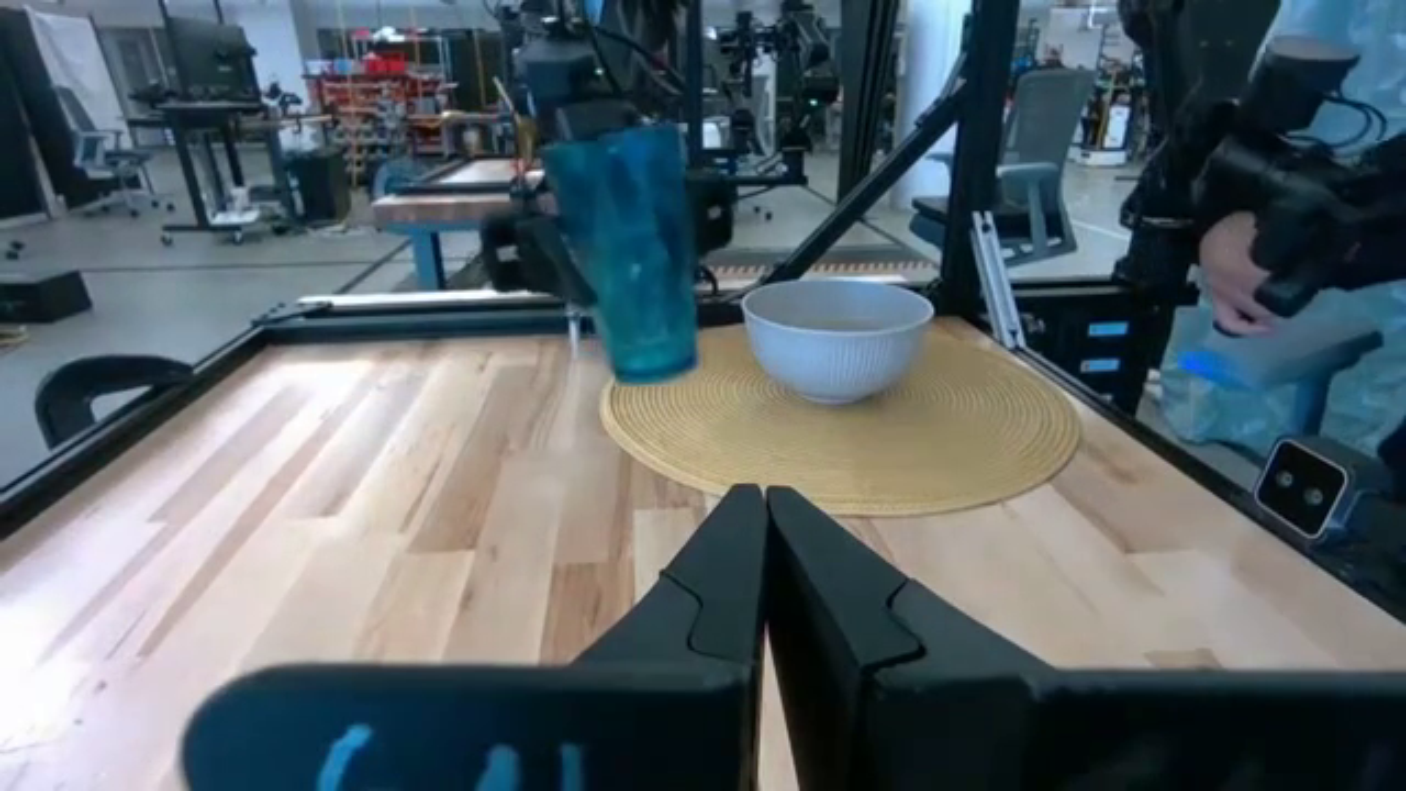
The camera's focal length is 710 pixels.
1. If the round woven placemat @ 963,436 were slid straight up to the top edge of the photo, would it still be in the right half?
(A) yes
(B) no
(A)
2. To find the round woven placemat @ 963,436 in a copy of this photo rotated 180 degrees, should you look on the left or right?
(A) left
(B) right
(A)
